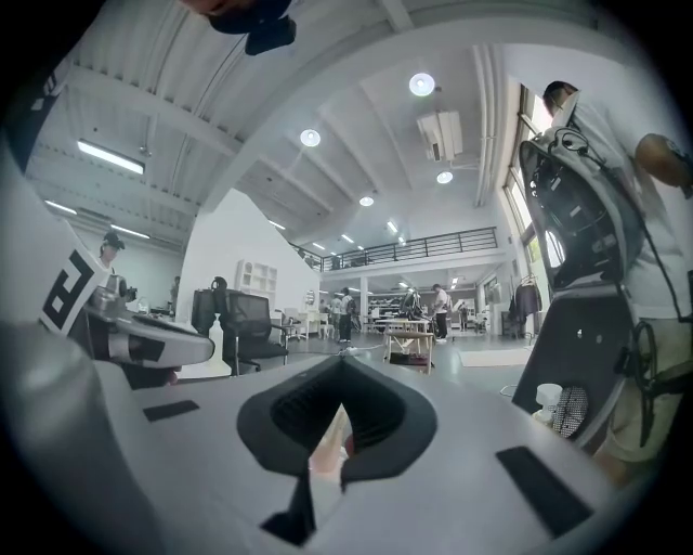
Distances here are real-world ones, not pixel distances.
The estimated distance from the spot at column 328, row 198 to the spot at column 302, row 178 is 159 centimeters.
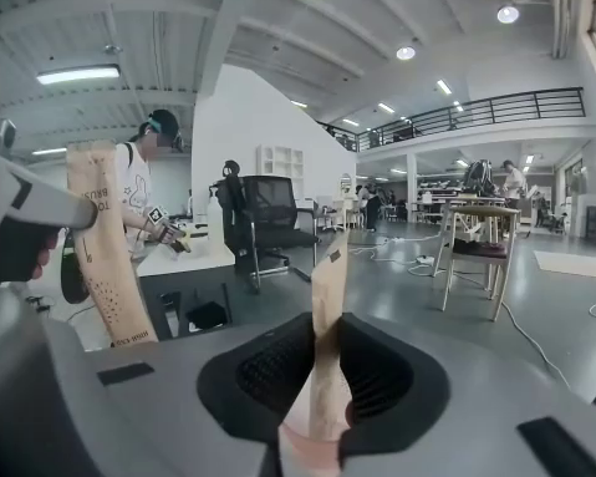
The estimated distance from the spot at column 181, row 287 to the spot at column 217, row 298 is 50 centimeters.
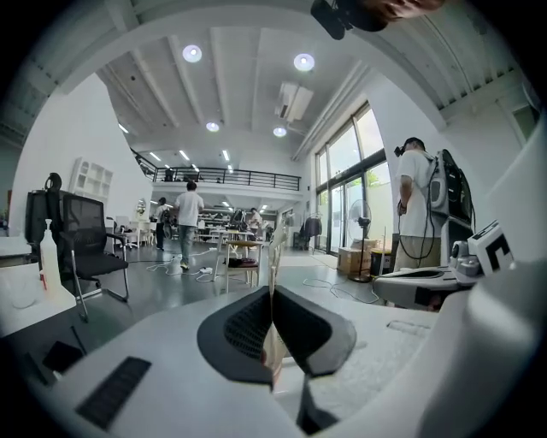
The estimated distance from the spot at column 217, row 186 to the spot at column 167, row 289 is 501 centimeters.
